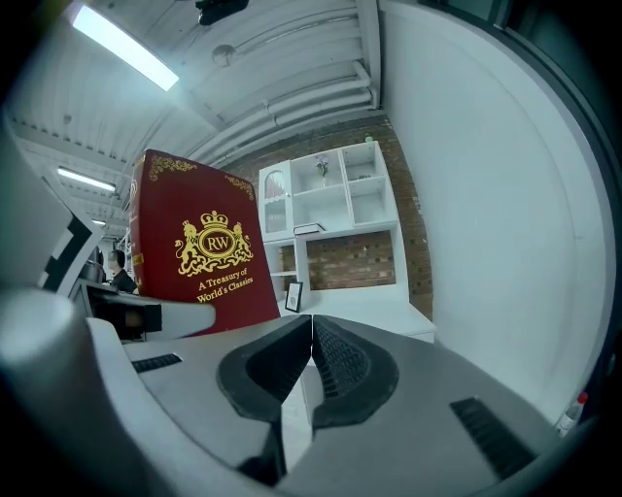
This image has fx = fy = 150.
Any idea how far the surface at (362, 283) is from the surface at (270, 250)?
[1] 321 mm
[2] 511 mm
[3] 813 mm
3

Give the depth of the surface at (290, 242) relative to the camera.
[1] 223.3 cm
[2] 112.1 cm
2

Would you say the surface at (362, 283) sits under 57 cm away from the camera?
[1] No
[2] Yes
1

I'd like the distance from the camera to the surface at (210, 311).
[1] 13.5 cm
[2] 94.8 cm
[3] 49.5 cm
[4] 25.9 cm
1

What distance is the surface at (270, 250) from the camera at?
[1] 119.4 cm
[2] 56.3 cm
1

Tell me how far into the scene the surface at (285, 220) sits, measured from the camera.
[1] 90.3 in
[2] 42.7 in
2

